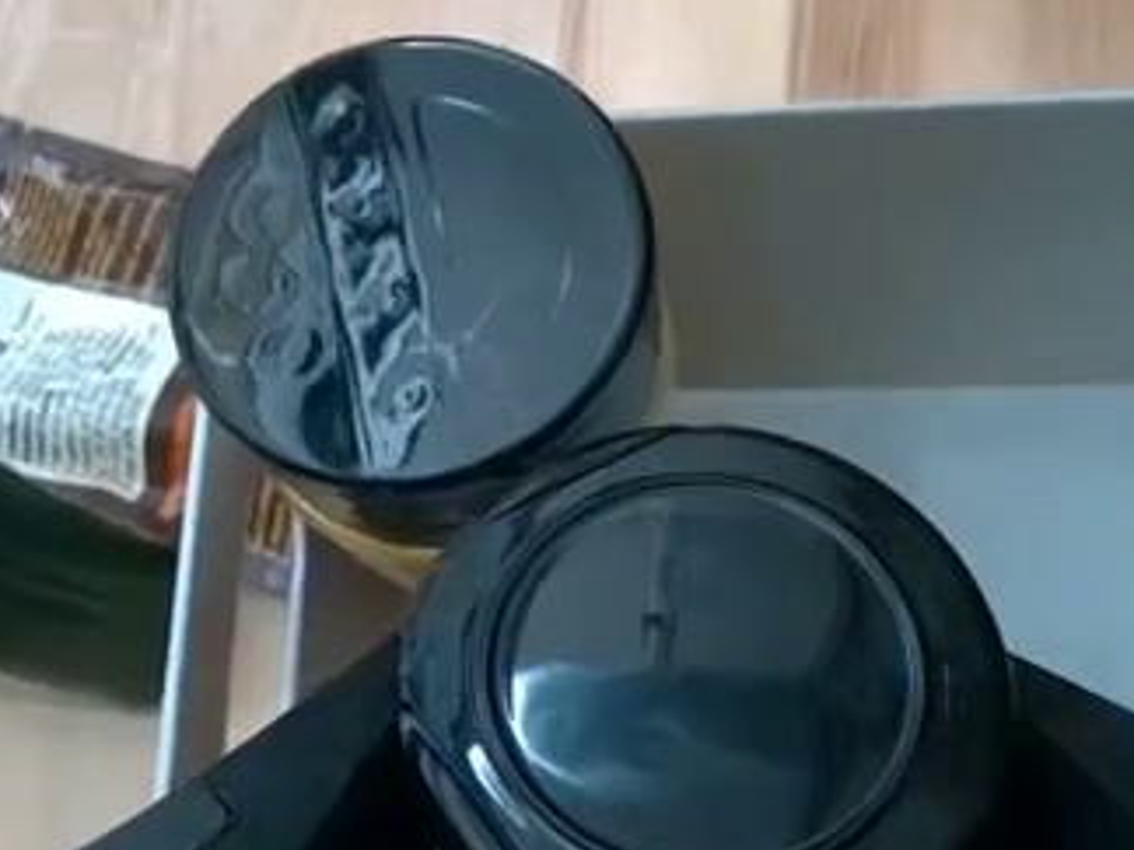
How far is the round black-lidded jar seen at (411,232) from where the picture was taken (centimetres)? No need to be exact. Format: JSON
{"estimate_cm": 10}

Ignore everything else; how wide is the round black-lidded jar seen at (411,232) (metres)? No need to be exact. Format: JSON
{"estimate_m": 0.04}

